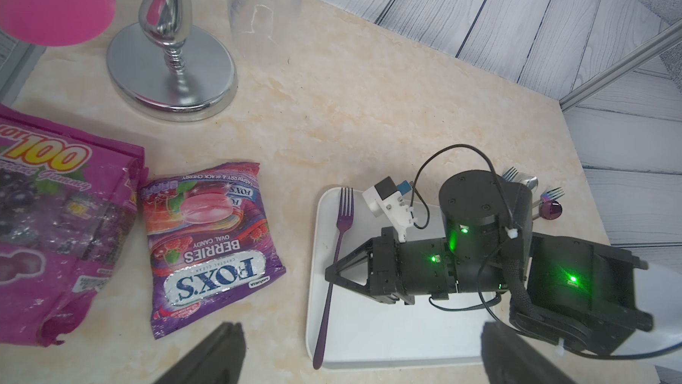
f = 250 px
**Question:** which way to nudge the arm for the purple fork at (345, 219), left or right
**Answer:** Left

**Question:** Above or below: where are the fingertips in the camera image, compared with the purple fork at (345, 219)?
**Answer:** Below

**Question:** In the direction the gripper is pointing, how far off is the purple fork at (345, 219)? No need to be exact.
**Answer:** 238mm

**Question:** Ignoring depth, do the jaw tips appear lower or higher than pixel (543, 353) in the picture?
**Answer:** Higher

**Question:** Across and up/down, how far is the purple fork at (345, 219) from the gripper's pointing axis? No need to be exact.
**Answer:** Left 11mm, then down 118mm

